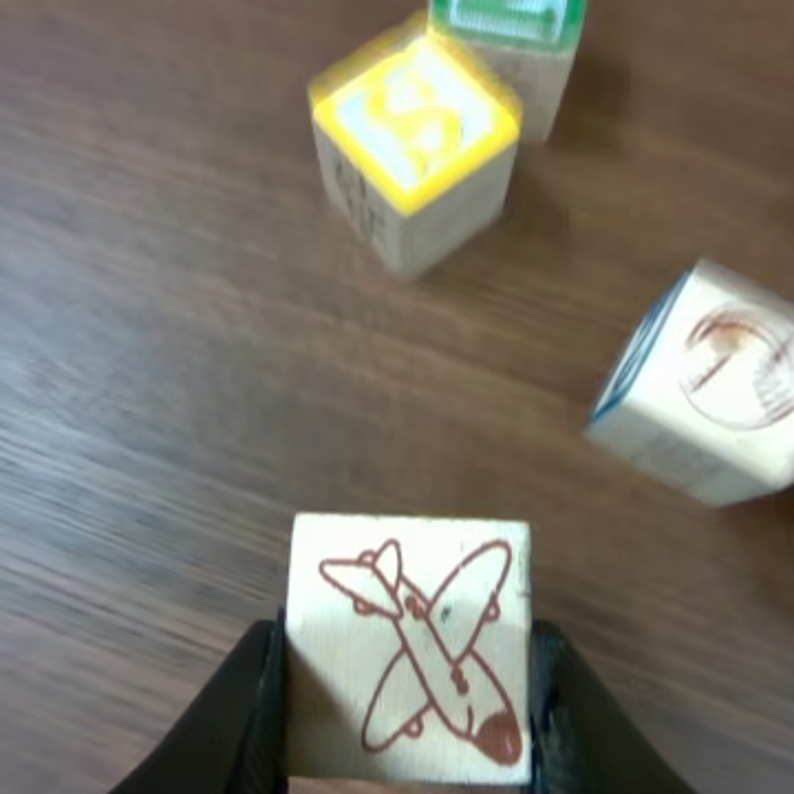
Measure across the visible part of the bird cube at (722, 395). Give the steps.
True size ≈ 3.9 cm
Endpoints: (674, 485), (775, 297)
Apparent size = √((775 − 674)² + (485 − 297)²) = 213 px
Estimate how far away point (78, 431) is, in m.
0.146
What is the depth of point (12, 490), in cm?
14.3
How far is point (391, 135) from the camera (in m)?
0.129
